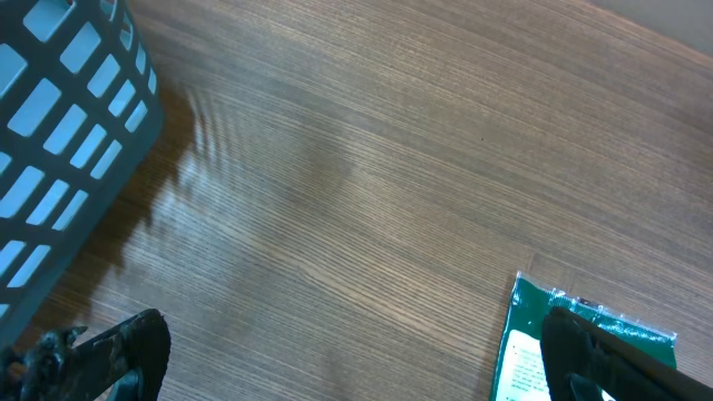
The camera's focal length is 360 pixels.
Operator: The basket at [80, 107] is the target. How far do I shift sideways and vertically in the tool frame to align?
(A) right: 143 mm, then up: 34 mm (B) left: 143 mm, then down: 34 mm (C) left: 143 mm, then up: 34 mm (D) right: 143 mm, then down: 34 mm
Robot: (C)
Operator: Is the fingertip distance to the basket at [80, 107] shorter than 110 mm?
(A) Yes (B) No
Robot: (B)
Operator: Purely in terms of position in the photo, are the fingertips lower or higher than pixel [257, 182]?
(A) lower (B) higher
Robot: (A)
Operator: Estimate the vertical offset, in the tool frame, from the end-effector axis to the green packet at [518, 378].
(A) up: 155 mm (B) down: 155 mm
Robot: (B)
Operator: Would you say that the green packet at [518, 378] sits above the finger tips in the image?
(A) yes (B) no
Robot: (B)
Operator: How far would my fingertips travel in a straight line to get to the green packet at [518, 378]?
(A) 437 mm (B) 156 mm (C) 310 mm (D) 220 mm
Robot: (D)
